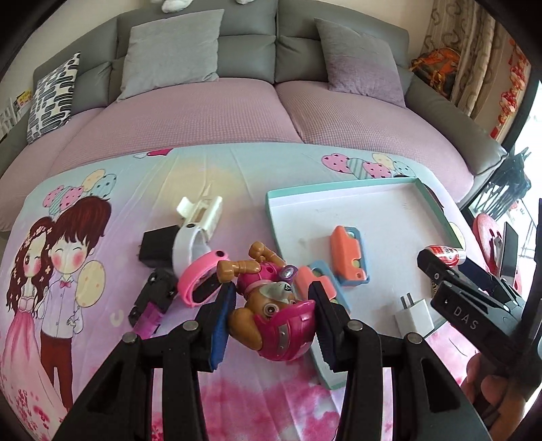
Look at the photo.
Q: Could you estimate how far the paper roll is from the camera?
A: not in view
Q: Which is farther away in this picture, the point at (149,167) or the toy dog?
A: the point at (149,167)
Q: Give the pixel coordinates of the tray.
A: (342,190)
